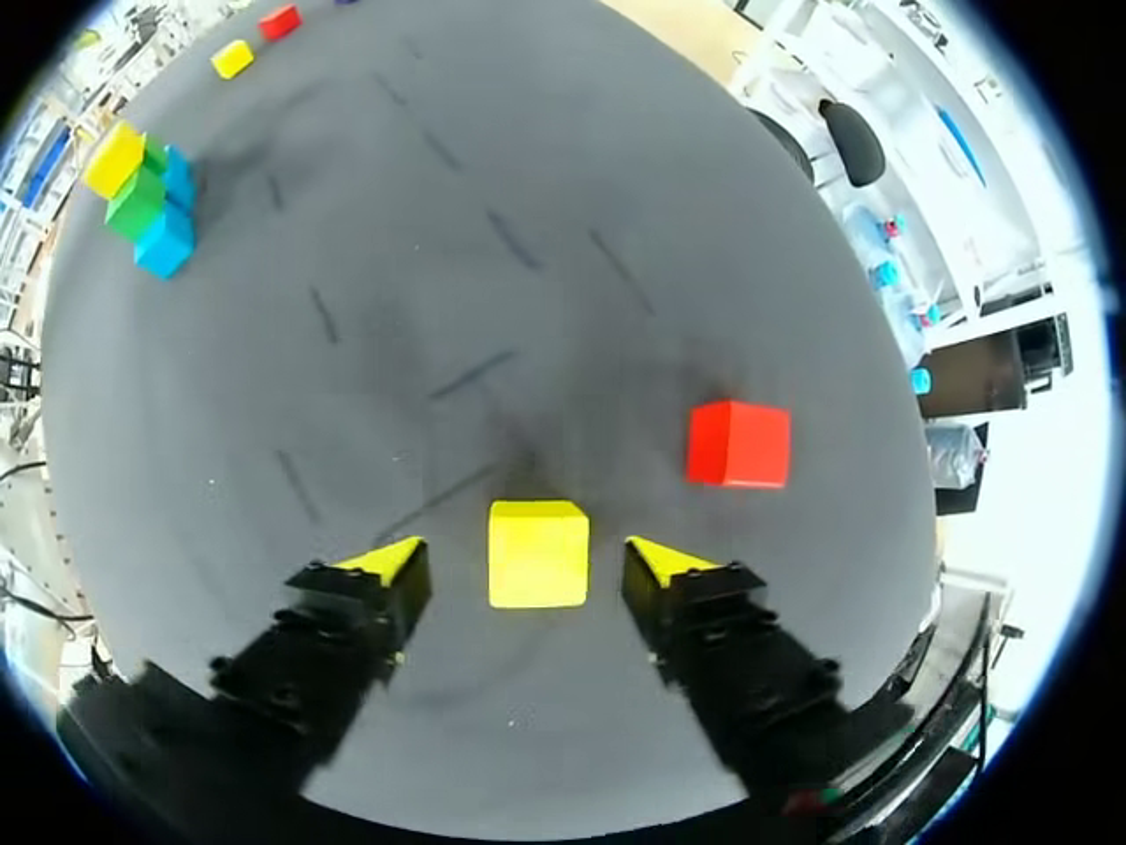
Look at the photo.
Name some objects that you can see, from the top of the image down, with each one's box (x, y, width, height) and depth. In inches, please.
1. black office chair: [748, 109, 67, 74]; 24.7 in
2. red cube: [686, 401, 104, 87]; 4.6 in
3. yellow cube: [487, 502, 102, 107]; 4.2 in

